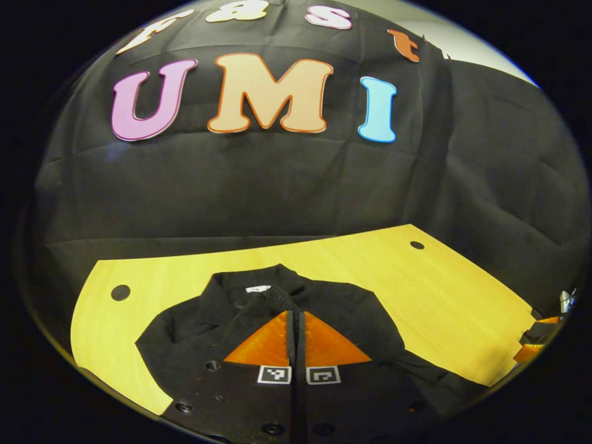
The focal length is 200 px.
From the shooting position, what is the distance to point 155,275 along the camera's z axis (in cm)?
33.0

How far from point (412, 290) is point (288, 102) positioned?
624 millimetres

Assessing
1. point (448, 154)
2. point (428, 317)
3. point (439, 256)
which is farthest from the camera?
point (448, 154)

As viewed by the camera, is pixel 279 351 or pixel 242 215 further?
pixel 242 215

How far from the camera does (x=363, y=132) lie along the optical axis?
545 millimetres

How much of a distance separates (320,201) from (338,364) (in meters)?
0.567

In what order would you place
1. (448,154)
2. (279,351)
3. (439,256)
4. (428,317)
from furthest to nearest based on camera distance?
1. (448,154)
2. (439,256)
3. (428,317)
4. (279,351)

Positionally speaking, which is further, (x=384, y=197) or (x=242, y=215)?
(x=384, y=197)

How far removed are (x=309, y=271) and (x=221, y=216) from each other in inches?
12.49

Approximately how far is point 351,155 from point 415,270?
0.429 m

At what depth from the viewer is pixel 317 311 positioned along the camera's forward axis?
0.948ft

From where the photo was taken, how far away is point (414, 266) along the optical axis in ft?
1.431

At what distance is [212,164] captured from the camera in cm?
47.3

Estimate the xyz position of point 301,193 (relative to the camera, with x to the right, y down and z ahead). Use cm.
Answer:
(1.8, -9.9, 58.6)

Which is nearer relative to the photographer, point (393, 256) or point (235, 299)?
point (235, 299)

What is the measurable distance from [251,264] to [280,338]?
1.127 feet

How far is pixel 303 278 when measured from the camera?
0.364 meters

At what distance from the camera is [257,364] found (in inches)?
2.74

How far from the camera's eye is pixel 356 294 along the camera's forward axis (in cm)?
32.8

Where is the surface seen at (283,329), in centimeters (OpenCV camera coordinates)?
(-0.8, 7.8, 10.7)

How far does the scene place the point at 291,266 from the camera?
1.415 ft

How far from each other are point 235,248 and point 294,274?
297 mm

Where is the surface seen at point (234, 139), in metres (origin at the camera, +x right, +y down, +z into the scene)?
(-0.164, -0.250, 0.459)
